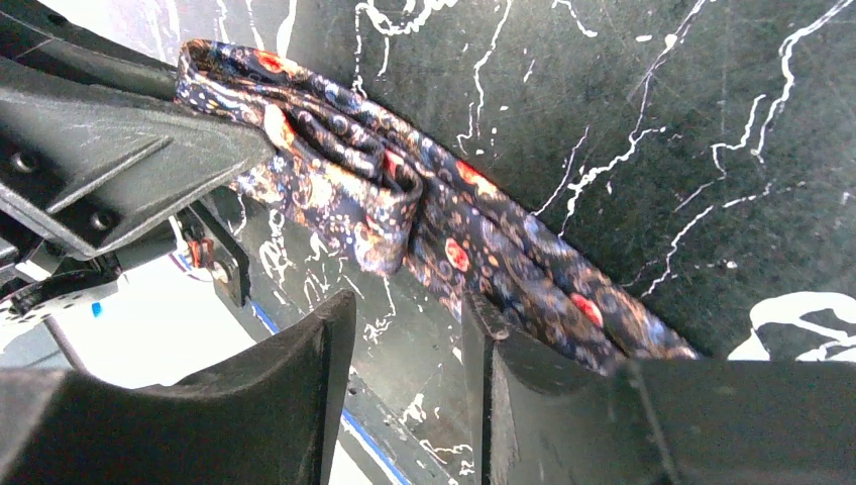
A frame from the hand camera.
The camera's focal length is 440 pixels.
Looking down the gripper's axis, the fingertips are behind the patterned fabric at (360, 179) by 3 cm.
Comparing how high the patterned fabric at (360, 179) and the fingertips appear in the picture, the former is higher.
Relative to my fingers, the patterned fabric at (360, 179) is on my left.
